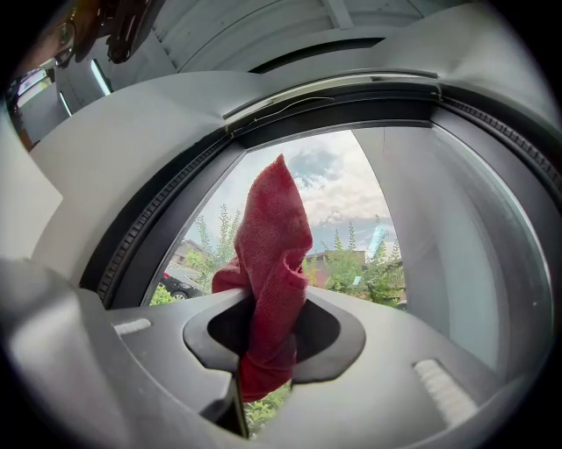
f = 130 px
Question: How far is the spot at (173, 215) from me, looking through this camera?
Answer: Approx. 0.243 m

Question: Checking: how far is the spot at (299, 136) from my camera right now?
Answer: Approx. 0.406 m

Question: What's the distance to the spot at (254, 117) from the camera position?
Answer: Approx. 0.356 m

